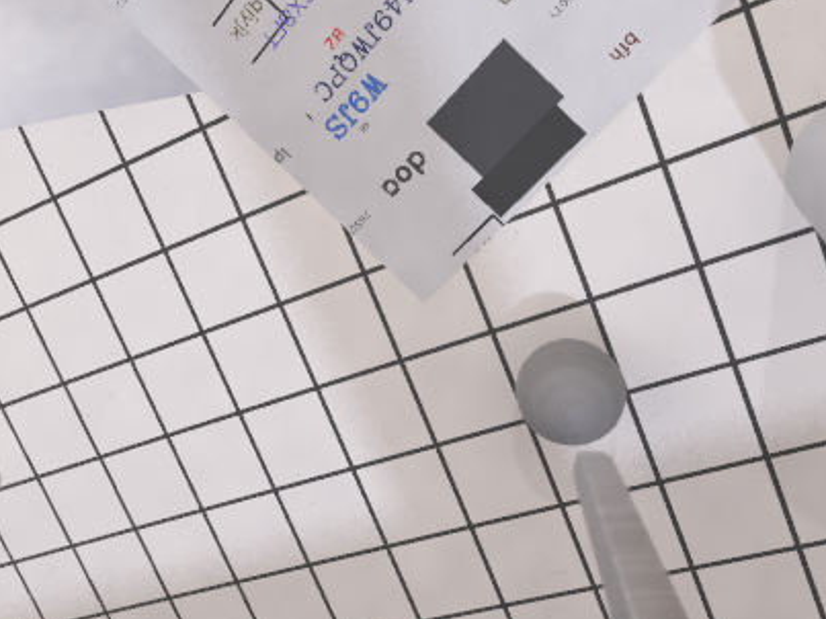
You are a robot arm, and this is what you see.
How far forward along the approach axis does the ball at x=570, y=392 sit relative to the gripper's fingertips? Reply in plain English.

About 5.1 inches.

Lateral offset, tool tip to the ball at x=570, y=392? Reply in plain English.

Something like 3.6 inches right.

